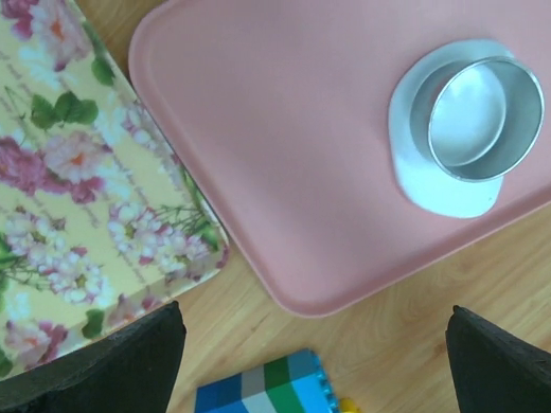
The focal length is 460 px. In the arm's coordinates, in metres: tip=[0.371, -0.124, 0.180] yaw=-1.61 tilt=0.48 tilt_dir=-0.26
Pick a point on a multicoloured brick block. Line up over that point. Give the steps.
Multicoloured brick block: at (265, 410)
Going straight down, the gripper lands at: (286, 181)
Gap right in the picture ≈ -0.020 m
Gap up in the picture ≈ -0.170 m
Picture right, in the arm's axes = (cos(yaw), sin(yaw)) = (cos(-1.61), sin(-1.61)) = (-0.039, -0.999)
Picture up, in the arm's axes = (-sin(yaw), cos(yaw)) = (0.999, -0.039)
Move = gap right × picture right + gap up × picture up = -0.020 × (-0.039, -0.999) + (-0.170) × (0.999, -0.039) = (-0.169, 0.027) m
Goal = tip + move = (0.371, -0.124) + (-0.169, 0.027) = (0.202, -0.097) m
Distance to move = √((-0.169)² + 0.027²) = 0.171 m
Lined up before moving (within 0.02 m)? 0.171 ≥ 0.02, so no
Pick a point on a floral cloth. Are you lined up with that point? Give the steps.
Floral cloth: at (40, 227)
Going straight down, the gripper lands at: (286, 181)
Gap right in the picture ≈ -0.158 m
Gap up in the picture ≈ -0.025 m
Picture right, in the arm's axes = (cos(yaw), sin(yaw)) = (cos(-1.61), sin(-1.61)) = (-0.039, -0.999)
Picture up, in the arm's axes = (-sin(yaw), cos(yaw)) = (0.999, -0.039)
Move = gap right × picture right + gap up × picture up = -0.158 × (-0.039, -0.999) + (-0.025) × (0.999, -0.039) = (-0.019, 0.159) m
Goal = tip + move = (0.371, -0.124) + (-0.019, 0.159) = (0.352, 0.035) m
Distance to move = √((-0.019)² + 0.159²) = 0.160 m
Lined up (within 0.02 m)? 0.160 ≥ 0.02, so no
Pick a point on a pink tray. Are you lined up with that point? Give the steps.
Pink tray: at (265, 74)
Going straight down, the gripper lands at: (286, 181)
Gap right in the picture ≈ -0.012 m
Gap up in the picture ≈ 0.066 m
Picture right, in the arm's axes = (cos(yaw), sin(yaw)) = (cos(-1.61), sin(-1.61)) = (-0.039, -0.999)
Picture up, in the arm's axes = (-sin(yaw), cos(yaw)) = (0.999, -0.039)
Move = gap right × picture right + gap up × picture up = -0.012 × (-0.039, -0.999) + 0.066 × (0.999, -0.039) = (0.066, 0.009) m
Goal = tip + move = (0.371, -0.124) + (0.066, 0.009) = (0.437, -0.115) m
Distance to move = √(0.066² + 0.009²) = 0.067 m
Lined up (within 0.02 m)? 0.067 ≥ 0.02, so no
